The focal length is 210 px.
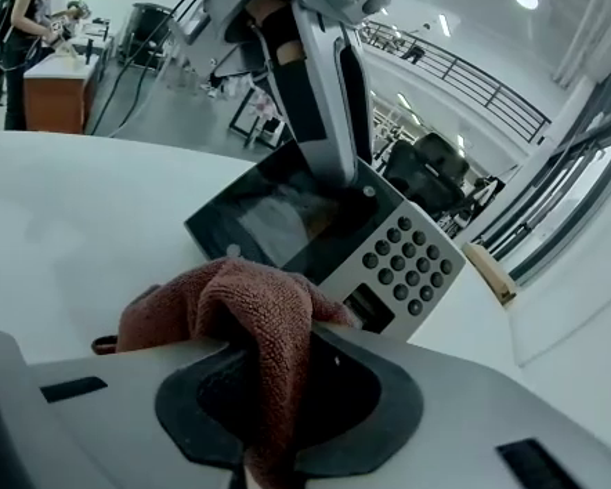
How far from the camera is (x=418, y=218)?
0.414 feet

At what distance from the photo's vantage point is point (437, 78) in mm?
3016

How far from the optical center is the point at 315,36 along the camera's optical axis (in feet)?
0.220

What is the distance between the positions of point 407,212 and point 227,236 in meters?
0.116

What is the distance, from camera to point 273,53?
0.261 ft

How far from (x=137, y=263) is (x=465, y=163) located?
1.376 meters

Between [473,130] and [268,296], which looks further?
[473,130]

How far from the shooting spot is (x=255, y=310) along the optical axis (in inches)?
3.30

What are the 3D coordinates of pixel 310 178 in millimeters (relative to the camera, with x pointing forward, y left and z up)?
(130, -3, 42)

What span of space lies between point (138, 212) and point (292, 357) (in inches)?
6.25

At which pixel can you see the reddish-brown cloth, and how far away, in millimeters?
(237, 304), 83 millimeters

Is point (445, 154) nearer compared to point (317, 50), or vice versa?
point (317, 50)

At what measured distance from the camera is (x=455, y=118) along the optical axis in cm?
322.0

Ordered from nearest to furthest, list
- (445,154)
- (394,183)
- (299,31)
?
(299,31) < (445,154) < (394,183)

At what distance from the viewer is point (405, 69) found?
3292 millimetres

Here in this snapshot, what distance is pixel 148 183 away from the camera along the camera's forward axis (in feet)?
0.525

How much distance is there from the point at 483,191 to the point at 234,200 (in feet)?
12.878

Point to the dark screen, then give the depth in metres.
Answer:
(271,214), 0.128 metres

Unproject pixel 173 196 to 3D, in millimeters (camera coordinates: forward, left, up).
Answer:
(170, 123, 43)
